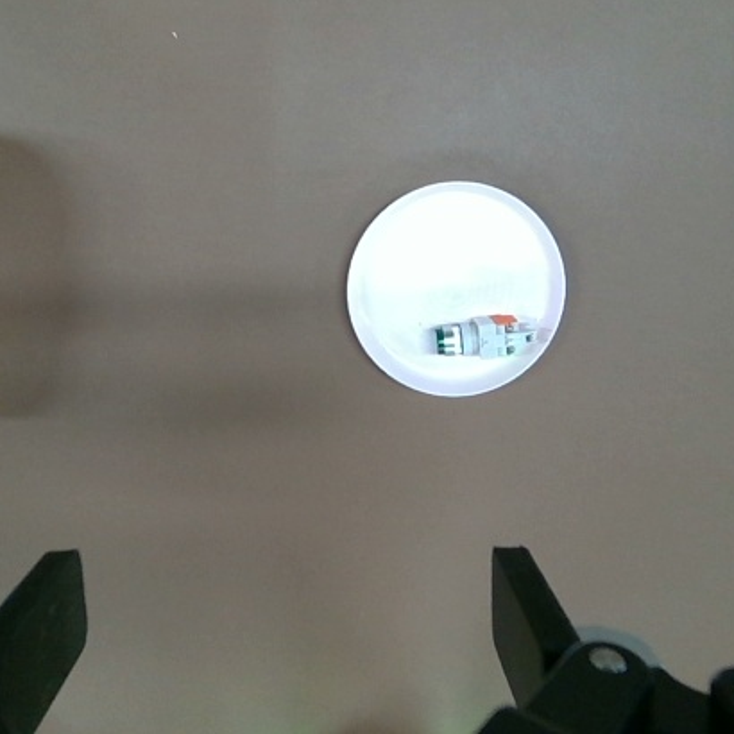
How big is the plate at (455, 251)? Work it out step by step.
Physical size ≈ 18.5 cm
Edge pixels: (348, 289), (564, 289)
Apparent size = 564 − 348 = 216 px
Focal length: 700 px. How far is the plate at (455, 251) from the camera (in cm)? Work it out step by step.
Distance from the camera = focal length × physical size / apparent size = 700 × 18.5 / 216 = 60.0 cm
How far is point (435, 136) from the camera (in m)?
0.585
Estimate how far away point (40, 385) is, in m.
0.635
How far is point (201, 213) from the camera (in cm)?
60.4
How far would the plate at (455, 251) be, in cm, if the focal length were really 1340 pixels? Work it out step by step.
Distance from the camera = focal length × physical size / apparent size = 1340 × 18.5 / 216 = 114.8 cm
